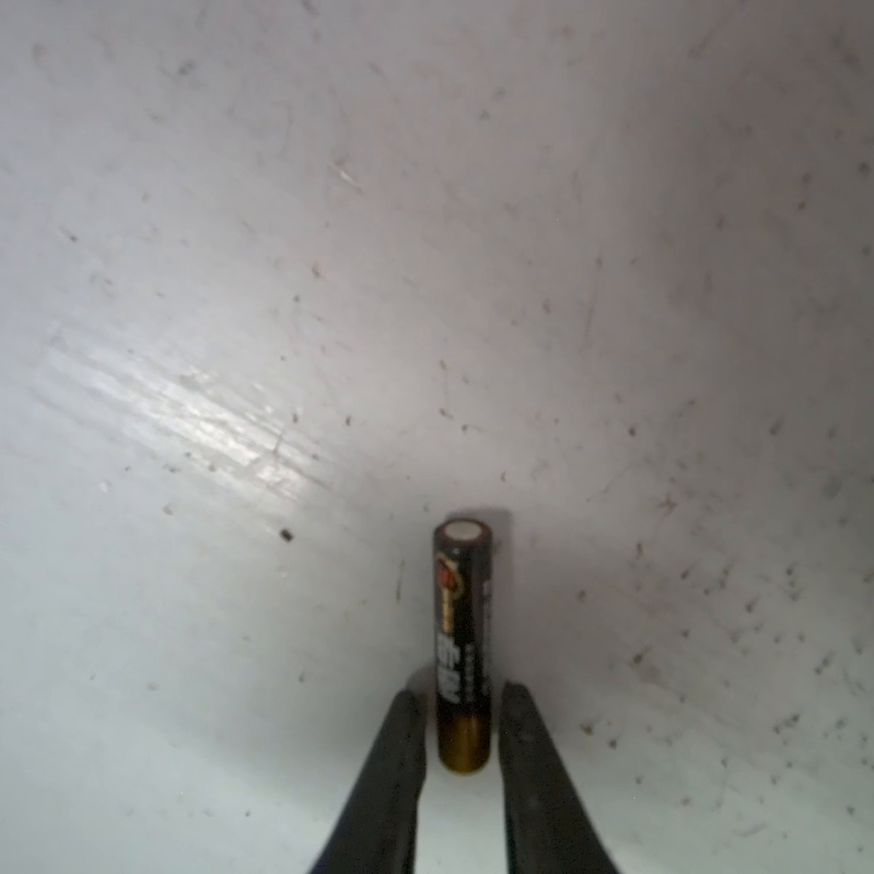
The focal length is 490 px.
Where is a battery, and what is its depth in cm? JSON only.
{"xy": [463, 535], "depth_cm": 8.2}
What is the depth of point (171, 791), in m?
0.096
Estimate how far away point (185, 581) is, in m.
0.086
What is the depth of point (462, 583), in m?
0.081
